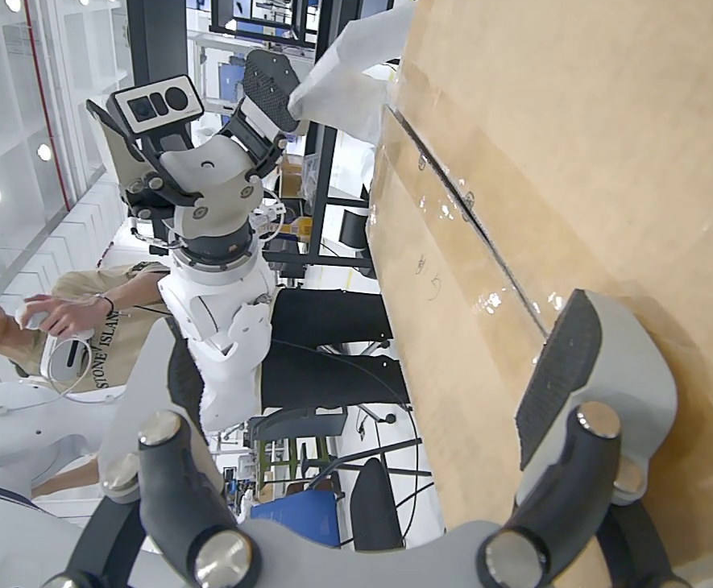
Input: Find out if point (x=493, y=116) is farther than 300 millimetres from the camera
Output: nope
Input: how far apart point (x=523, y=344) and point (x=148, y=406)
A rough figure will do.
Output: around 110 millimetres
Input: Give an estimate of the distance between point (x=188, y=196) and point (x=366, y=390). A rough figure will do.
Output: around 808 millimetres
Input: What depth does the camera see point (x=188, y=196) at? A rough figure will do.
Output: around 262 millimetres
